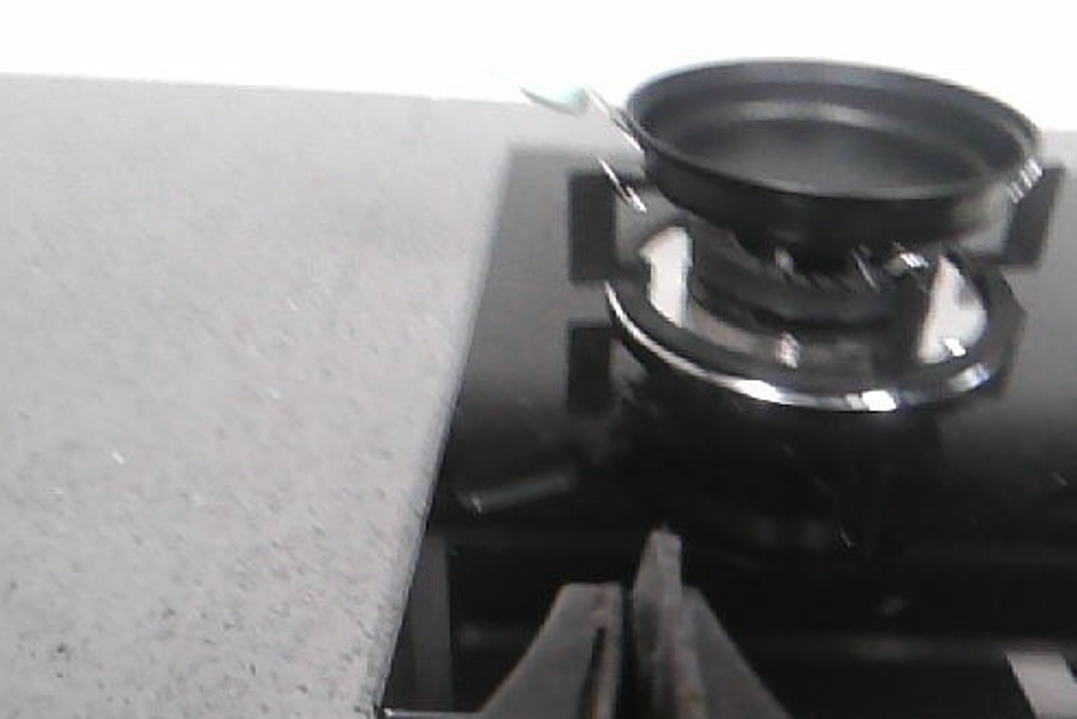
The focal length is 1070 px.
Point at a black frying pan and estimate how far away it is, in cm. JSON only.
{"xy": [807, 156], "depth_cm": 47.2}
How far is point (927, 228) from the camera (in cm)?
37.6
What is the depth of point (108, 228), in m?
0.52
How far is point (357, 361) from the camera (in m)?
0.43
